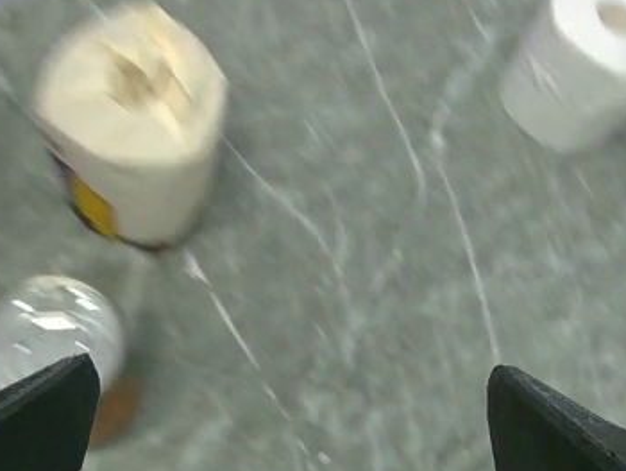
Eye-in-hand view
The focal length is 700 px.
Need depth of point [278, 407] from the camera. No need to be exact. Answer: Roughly 47 centimeters from the viewpoint.
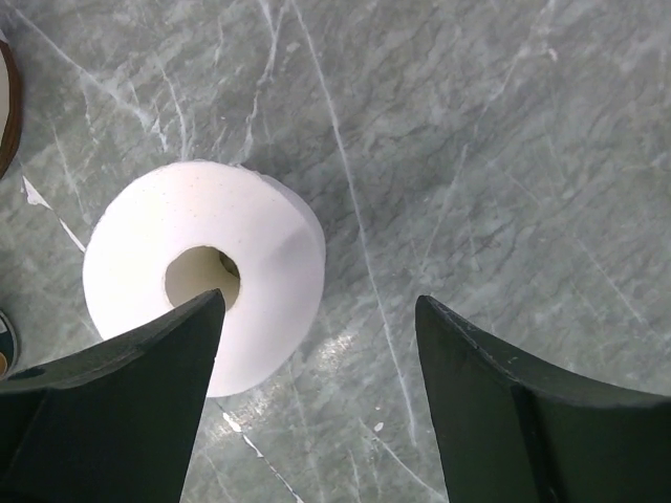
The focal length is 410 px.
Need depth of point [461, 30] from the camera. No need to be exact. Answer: Roughly 27 centimeters from the viewpoint.
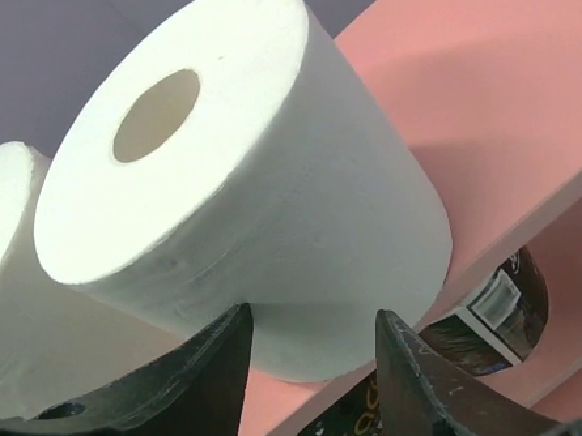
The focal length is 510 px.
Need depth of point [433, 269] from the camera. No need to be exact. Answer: Roughly 18 centimeters from the viewpoint.
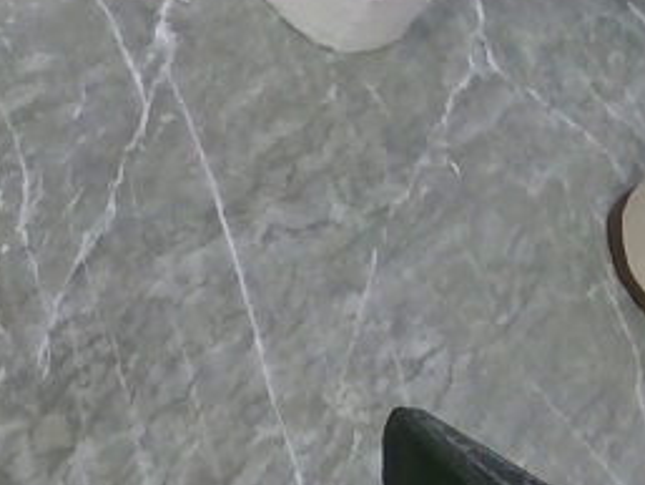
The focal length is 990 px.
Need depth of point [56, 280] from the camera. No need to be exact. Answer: Roughly 47 centimeters from the viewpoint.
